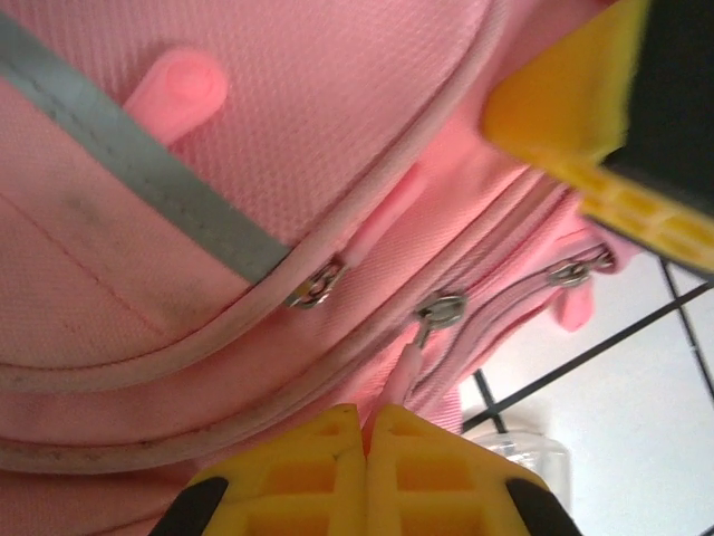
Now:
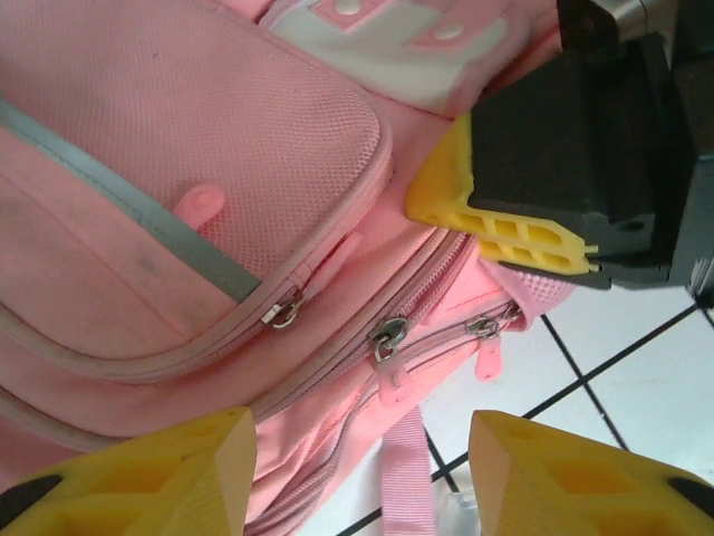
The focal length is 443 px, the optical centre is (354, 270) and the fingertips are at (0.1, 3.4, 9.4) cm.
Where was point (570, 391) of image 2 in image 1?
[659, 316]
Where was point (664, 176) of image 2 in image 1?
out of view
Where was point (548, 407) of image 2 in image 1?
[629, 335]
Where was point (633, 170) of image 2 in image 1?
out of view
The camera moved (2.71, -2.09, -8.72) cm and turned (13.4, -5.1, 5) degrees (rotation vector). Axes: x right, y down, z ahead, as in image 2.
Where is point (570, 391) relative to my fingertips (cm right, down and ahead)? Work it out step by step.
In image 1: (659, 316)
Lens distortion: small
With the camera's turn undone = (659, 316) rotated by (-13.4, 5.1, -5) degrees = (746, 400)
Disparity in x = 746 - 570 = 176 px
Pixels from centre = 746 - 354 = 392 px
Depth = (focal length × move right - pixels from centre × move ahead) / disparity = (443 × 2.71 - 392 × (-8.72)) / 176 = (1200.53 - (-3418.24)) / 176 = 4618.77 / 176 = 26.2 cm
Right of the camera = (x - centre x) × depth / focal length = (570 - 354) × 26.2 / 443 = 12.8 cm
Down from the camera = (y - centre y) × depth / focal length = (391 - 270) × 26.2 / 443 = 7.2 cm
From the fingertips = (right, down, depth) - fingertips = (12.8, 7.2, 26.2) - (0.1, 3.4, 9.4) = (12.7, 3.8, 16.8) cm
Between the fingers? no
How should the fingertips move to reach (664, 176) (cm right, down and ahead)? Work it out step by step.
In image 1: out of view, so can't triangulate
Estimated depth ≈ 10.4 cm
Right of the camera = (x - centre x) × depth / focal length = (664 - 354) × 10.4 / 443 = 7.3 cm
Down from the camera = (y - centre y) × depth / focal length = (176 - 270) × 10.4 / 443 = -2.2 cm
From the fingertips = (right, down, depth) - fingertips = (7.3, -2.2, 10.4) - (0.1, 3.4, 9.4) = (7.2, -5.6, 1.0) cm
Between the fingers? no
